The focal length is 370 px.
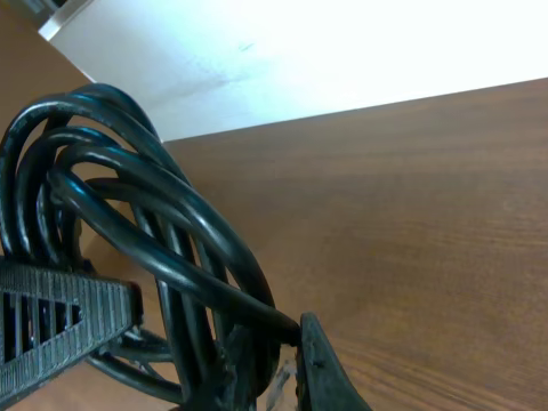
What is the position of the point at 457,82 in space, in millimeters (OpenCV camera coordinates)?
(260, -174, 517)

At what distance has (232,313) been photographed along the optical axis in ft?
0.301

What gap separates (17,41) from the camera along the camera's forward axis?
0.852 m

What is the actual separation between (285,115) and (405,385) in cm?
54.1

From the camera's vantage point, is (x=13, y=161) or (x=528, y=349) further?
(x=528, y=349)

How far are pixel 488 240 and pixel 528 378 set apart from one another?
0.135 metres

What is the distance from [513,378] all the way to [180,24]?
693mm

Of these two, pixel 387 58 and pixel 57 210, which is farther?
pixel 387 58

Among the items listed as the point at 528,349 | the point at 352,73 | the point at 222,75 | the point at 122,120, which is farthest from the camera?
the point at 222,75

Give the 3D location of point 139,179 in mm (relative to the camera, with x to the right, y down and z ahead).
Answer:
(-37, -7, 104)

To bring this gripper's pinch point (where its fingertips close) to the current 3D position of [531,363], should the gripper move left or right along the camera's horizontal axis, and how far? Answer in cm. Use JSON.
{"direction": "right", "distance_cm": 21.0}

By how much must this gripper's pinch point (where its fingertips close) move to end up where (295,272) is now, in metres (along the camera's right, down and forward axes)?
(0.027, 0.056, 0.408)

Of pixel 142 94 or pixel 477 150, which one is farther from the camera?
pixel 142 94

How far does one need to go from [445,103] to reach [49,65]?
89.1 cm

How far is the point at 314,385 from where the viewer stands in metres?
0.061

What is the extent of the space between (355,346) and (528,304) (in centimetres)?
16.8

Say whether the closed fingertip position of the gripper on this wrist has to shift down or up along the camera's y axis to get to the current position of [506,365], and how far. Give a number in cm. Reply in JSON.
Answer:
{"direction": "down", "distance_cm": 10.1}

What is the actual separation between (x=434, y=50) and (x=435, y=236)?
0.258m

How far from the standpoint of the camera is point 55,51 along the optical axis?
906 mm

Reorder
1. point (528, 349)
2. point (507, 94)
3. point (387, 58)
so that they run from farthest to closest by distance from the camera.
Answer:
point (387, 58)
point (507, 94)
point (528, 349)

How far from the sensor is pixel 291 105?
71.1cm

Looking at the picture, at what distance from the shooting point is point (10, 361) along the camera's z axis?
0.367ft

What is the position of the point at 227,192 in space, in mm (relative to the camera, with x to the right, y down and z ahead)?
(-89, -26, 724)

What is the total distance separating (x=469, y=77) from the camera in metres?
0.500

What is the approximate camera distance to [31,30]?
869 mm

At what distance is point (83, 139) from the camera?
0.112m

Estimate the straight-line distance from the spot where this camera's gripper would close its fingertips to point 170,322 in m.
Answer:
0.032
